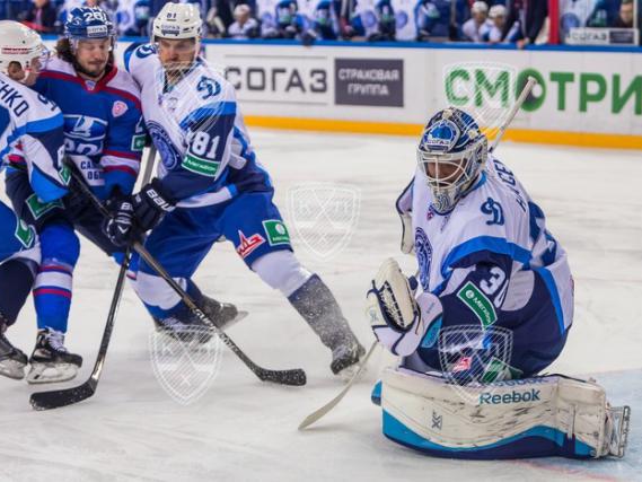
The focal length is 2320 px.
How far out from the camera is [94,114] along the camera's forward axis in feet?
22.3

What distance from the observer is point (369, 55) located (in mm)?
17094

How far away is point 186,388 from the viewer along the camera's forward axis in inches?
259

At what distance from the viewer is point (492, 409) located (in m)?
5.26

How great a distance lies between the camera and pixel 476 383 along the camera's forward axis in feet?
17.4

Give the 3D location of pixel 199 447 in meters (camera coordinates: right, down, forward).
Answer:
(-0.30, 0.50, 5.63)

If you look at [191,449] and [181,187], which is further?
[181,187]

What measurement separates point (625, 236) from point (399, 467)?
523 centimetres

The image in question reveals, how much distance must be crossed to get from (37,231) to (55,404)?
0.77 m

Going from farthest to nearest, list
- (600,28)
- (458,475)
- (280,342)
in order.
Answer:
(600,28)
(280,342)
(458,475)

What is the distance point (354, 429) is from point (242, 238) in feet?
3.70

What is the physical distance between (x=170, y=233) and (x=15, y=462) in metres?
1.64

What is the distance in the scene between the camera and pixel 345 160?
14842 mm

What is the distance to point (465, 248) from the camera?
5.16 m

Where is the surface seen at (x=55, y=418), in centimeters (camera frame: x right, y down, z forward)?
(-69, 46, 606)

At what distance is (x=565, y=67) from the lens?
605 inches

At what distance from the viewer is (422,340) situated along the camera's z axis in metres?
5.14

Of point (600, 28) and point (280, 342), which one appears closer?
point (280, 342)

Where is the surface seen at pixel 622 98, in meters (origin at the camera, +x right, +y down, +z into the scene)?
(1.95, -0.92, 15.04)

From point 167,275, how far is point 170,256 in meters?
0.21

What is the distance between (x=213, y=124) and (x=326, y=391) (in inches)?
31.8

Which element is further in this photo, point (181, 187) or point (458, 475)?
point (181, 187)

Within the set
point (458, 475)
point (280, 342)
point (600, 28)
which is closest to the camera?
point (458, 475)
